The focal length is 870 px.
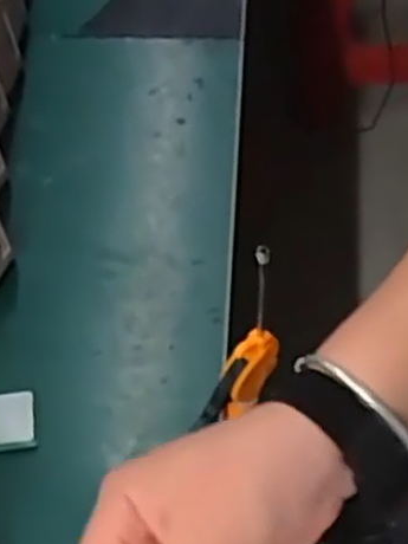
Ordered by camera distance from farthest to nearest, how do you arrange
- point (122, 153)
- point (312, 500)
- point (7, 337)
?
point (122, 153), point (7, 337), point (312, 500)

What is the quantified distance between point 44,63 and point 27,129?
0.083 metres

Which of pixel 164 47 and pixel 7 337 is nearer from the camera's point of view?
pixel 7 337

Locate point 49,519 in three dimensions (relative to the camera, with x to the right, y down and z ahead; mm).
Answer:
(-118, 187, 650)

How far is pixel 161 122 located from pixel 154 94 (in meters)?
0.032

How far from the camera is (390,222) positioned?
1.785m

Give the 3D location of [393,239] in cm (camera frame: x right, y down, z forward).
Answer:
(38.7, -6.5, 179.5)

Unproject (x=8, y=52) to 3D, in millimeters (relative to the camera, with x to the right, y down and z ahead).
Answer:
(-172, -191, 827)

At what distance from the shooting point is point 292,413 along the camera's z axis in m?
0.348

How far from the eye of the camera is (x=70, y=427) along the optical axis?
2.224 ft

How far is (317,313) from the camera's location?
178.9cm

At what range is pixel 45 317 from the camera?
729mm

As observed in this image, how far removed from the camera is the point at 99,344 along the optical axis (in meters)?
0.716

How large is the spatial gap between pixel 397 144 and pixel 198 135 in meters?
0.958

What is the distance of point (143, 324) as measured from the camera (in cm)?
72.2

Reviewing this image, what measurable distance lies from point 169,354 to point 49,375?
3.79 inches

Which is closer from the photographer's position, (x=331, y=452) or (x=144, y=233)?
(x=331, y=452)

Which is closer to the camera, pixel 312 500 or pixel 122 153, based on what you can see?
pixel 312 500

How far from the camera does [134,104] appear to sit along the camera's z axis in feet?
2.747

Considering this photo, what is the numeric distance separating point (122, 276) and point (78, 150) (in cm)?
13.3

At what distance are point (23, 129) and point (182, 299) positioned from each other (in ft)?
0.747

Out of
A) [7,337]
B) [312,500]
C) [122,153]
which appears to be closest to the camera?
[312,500]

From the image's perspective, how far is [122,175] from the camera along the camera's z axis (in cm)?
79.8
